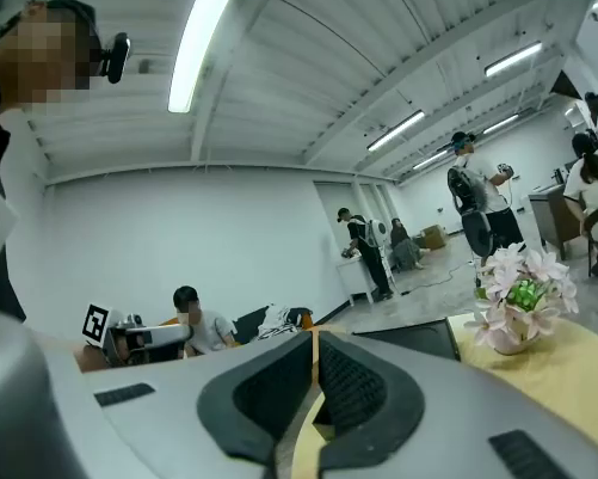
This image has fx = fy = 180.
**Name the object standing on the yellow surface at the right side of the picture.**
A pot of artificial-looking flowers

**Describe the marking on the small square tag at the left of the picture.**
A black-and-white square marker pattern

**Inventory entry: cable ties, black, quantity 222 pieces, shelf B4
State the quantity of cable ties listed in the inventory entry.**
222 pieces

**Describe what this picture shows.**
A wide-angle view past dark gripper jaws shows a white-walled room with long ceiling lights, several people, some wearing backpack-like gear, and pink flowers on a yellow surface.

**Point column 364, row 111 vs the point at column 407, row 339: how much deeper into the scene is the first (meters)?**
1.82 meters

